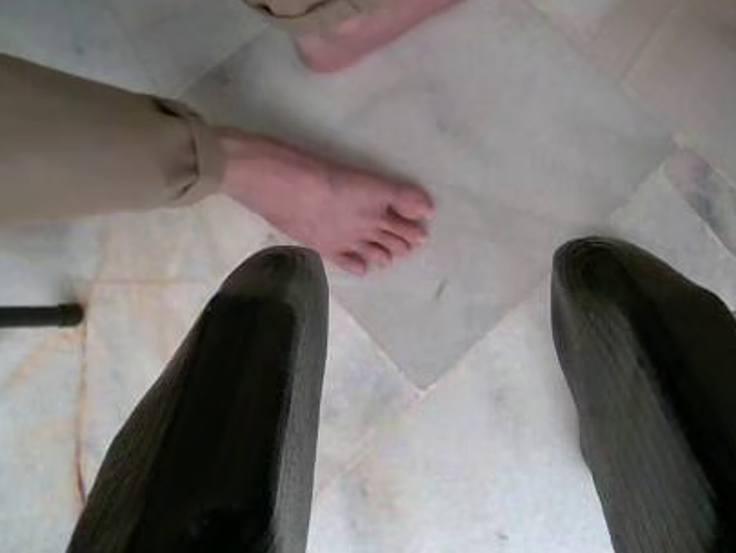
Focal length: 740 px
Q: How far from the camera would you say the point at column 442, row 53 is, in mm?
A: Roughly 661 millimeters
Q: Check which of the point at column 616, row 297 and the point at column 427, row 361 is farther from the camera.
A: The point at column 427, row 361
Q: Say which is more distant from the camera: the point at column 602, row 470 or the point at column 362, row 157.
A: The point at column 362, row 157
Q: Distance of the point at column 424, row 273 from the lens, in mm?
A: Roughly 672 millimeters
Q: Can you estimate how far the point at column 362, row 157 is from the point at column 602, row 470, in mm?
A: Roughly 609 millimeters
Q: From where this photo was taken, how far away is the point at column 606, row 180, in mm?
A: Roughly 632 millimeters
